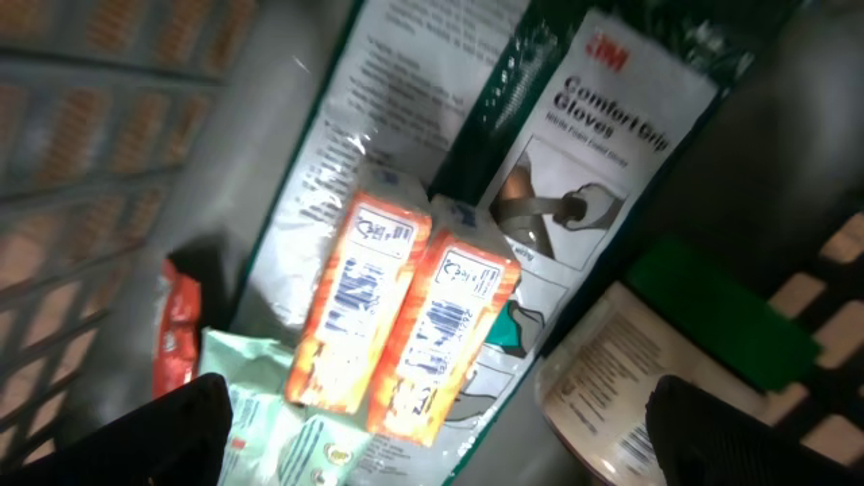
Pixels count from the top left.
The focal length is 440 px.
### In which direction, left or right, would the pale green packet need to slide to be horizontally centred in this wrist-camera image?
right

### If someone dragged the pale green packet to the orange-and-white plastic-wrapped Kleenex tissue twin-pack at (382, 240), would that drag bring the object closer to the camera or farther from it?
closer

### right or left: the orange-and-white plastic-wrapped Kleenex tissue twin-pack position relative to gripper in the photo?
left

### Should the gripper be moved down or up in the picture so that it moves away from the orange-and-white plastic-wrapped Kleenex tissue twin-pack?
down

